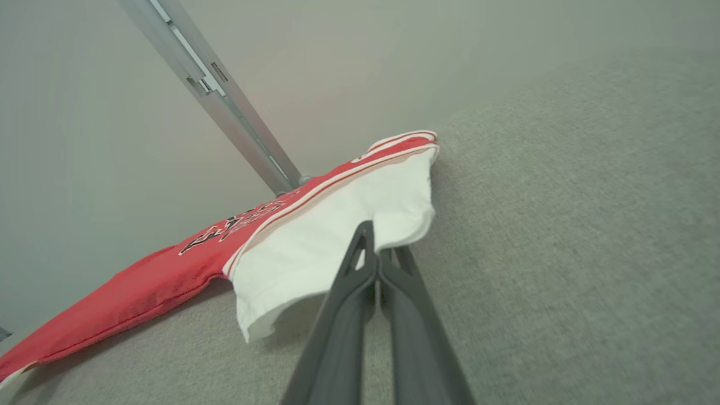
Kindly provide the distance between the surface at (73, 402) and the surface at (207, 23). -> ~18.0 inches
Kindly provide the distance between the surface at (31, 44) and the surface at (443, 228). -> ~24.7 inches
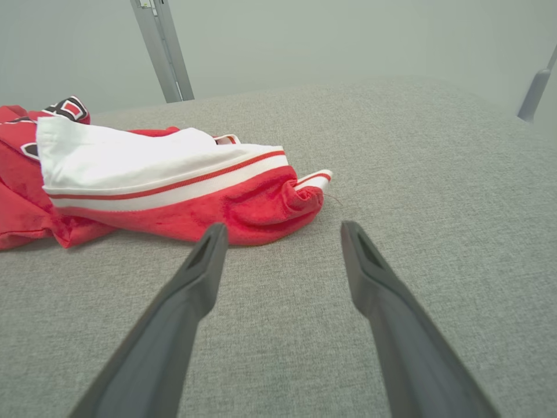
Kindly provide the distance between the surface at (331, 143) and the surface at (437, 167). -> ~3.8 inches
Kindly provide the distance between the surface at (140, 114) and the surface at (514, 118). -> ~17.5 inches
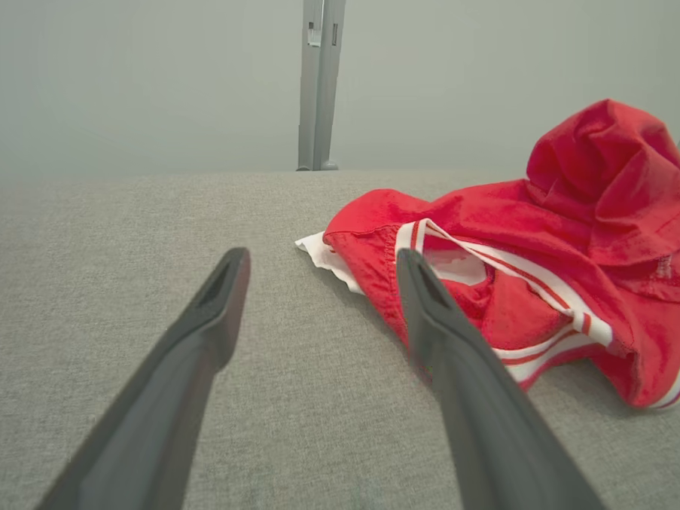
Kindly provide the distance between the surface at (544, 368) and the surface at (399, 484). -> ~4.4 inches
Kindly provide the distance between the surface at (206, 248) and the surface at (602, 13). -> ~34.5 inches
